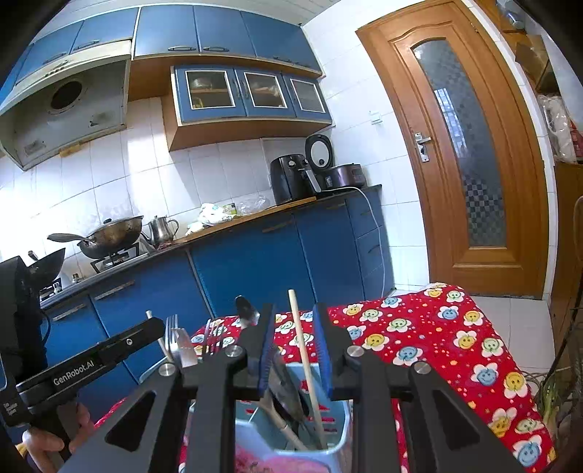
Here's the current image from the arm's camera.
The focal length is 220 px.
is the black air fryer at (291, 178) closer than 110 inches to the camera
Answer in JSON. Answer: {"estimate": true}
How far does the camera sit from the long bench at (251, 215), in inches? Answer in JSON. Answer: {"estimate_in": 31}
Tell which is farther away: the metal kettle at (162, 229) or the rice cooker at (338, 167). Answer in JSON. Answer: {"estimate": "rice cooker"}
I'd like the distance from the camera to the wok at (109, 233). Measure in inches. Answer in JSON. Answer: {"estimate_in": 24}
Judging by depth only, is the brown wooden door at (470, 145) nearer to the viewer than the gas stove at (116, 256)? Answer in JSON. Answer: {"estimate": false}
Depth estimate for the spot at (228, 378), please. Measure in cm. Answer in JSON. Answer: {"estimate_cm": 6}
